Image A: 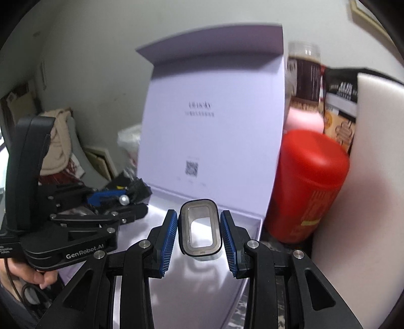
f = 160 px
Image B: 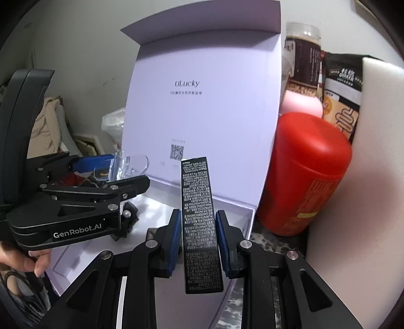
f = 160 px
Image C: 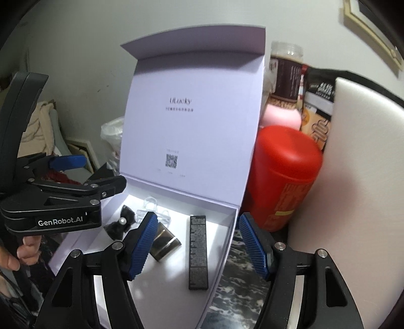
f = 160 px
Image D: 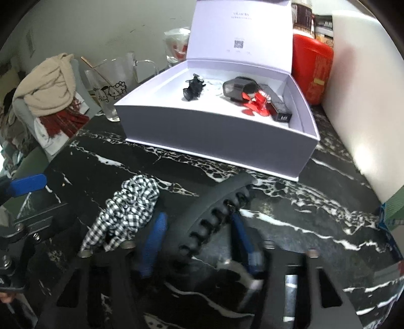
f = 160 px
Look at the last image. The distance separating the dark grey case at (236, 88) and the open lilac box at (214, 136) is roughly 132 mm.
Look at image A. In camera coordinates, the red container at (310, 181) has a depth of 131 mm.
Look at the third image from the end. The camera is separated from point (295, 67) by 152 mm.
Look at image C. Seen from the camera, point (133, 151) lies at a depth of 252 mm.
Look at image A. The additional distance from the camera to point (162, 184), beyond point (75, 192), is 112 mm.
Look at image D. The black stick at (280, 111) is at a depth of 192 mm.
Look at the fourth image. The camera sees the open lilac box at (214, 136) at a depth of 146 mm.
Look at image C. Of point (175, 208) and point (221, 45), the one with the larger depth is point (175, 208).
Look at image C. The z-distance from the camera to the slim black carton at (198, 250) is 199 mm.
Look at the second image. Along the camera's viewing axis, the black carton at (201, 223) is 110 mm out.
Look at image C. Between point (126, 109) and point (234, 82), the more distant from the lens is point (126, 109).
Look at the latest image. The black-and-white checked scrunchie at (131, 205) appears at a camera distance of 116 mm.
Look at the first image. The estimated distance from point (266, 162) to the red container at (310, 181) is 60 mm.
